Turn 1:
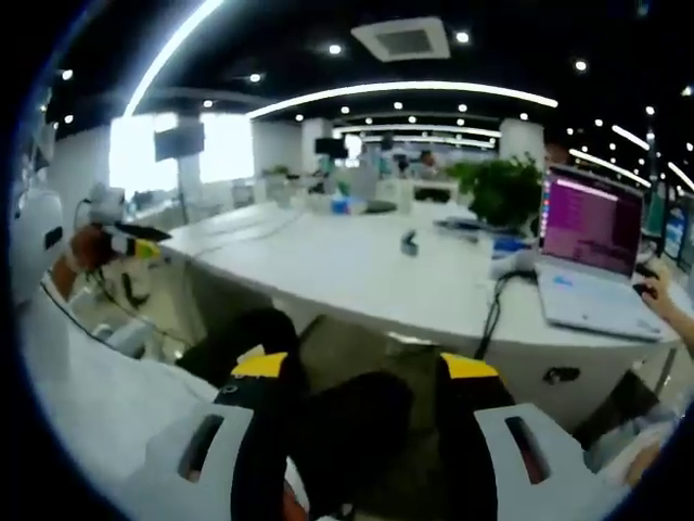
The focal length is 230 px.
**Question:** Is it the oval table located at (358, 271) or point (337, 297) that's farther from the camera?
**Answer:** the oval table located at (358, 271)

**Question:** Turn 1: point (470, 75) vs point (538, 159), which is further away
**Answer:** point (538, 159)

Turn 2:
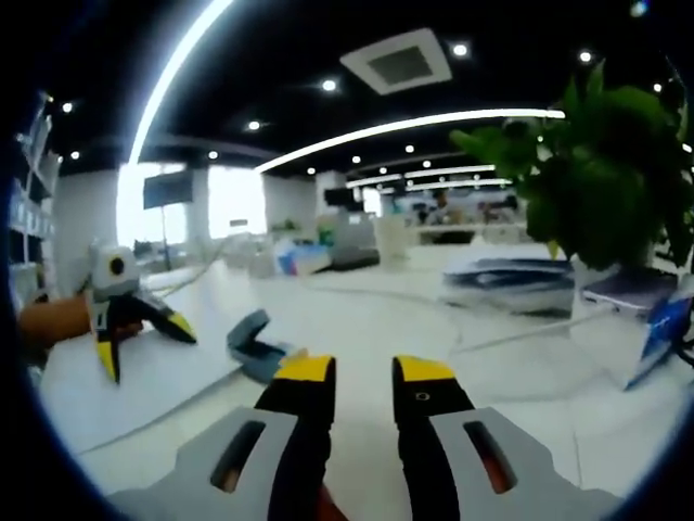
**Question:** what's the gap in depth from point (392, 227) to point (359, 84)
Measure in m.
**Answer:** approx. 2.05 meters

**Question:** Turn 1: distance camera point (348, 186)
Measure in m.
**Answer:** approx. 1.42 meters

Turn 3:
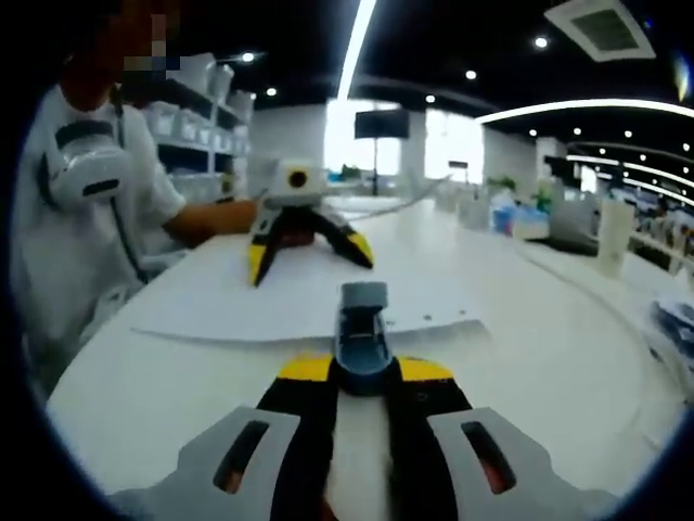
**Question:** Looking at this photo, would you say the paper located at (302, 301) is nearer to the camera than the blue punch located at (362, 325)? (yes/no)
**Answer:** no

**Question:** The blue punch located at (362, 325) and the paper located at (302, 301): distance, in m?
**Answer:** approx. 0.09 meters

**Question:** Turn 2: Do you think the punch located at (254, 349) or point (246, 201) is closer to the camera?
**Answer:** the punch located at (254, 349)

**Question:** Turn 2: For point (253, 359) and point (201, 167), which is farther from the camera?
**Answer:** point (201, 167)

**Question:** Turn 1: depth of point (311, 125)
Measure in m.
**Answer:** approx. 5.70 meters

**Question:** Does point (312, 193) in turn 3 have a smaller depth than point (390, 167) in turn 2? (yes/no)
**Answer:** yes

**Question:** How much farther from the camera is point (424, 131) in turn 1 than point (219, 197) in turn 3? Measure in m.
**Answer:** 3.12 meters

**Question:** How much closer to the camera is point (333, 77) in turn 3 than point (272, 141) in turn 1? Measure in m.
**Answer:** 2.09 meters

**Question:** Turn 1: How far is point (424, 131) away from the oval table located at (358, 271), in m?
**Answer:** approx. 6.07 meters

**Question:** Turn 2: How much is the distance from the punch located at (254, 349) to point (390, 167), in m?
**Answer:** approx. 5.46 meters

